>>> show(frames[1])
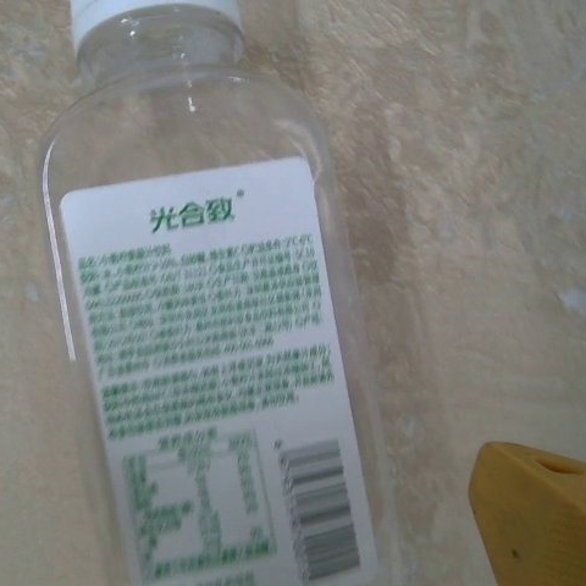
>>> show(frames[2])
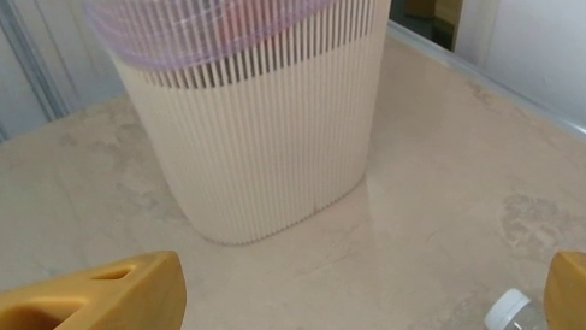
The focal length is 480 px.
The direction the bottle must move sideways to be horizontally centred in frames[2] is left.
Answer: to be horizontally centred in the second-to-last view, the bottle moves right.
